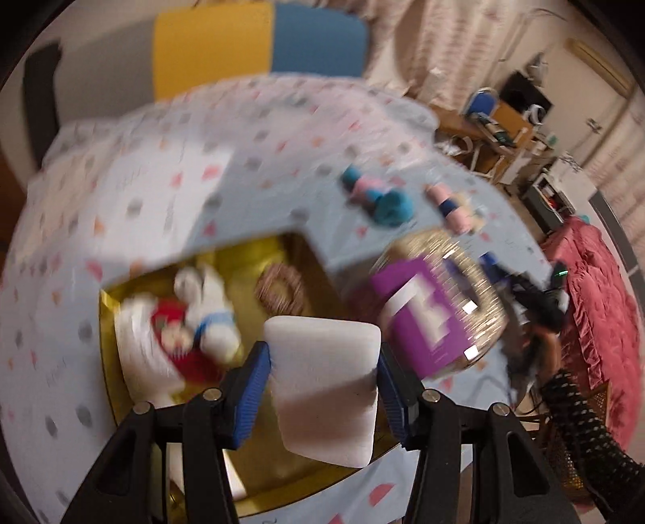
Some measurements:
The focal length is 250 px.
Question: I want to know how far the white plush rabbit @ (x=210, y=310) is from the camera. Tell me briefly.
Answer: Maybe 0.233 m.

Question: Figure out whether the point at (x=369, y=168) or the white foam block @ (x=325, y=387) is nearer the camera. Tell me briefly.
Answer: The white foam block @ (x=325, y=387), I think.

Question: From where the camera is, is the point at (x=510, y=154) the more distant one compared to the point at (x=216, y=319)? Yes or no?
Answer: Yes

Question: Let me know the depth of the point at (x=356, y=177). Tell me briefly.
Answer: Estimated at 0.422 m.

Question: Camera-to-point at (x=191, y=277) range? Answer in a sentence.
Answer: It's roughly 0.257 m from the lens.

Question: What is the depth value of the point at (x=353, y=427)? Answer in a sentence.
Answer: The camera is 0.115 m from the point at (x=353, y=427).

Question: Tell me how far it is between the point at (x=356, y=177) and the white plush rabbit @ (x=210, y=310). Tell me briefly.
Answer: 0.341 m or so.

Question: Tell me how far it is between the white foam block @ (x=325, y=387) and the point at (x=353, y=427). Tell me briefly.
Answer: About 0.030 m apart.

